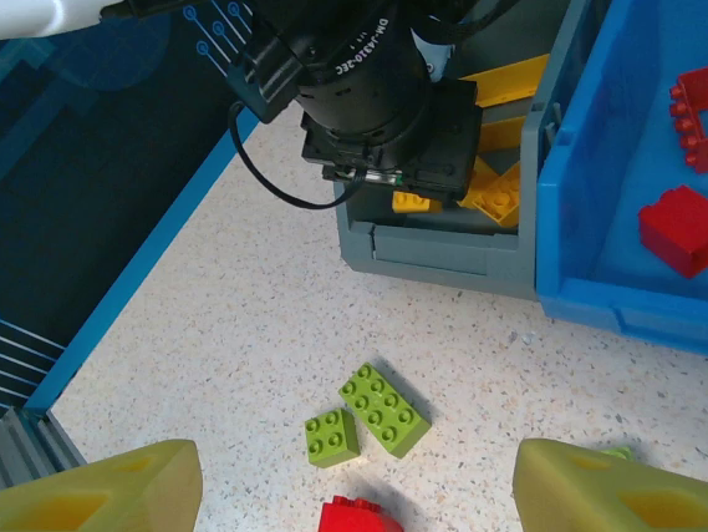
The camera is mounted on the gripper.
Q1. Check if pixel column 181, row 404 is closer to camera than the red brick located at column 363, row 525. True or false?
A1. False

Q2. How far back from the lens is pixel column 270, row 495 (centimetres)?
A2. Close to 35.8 cm.

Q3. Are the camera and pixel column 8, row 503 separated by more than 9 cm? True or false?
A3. False

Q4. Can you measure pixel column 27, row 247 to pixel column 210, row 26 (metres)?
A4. ~0.368 m

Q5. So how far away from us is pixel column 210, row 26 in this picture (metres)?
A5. Roughly 0.660 m.

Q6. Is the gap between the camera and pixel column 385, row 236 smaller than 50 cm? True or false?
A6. True

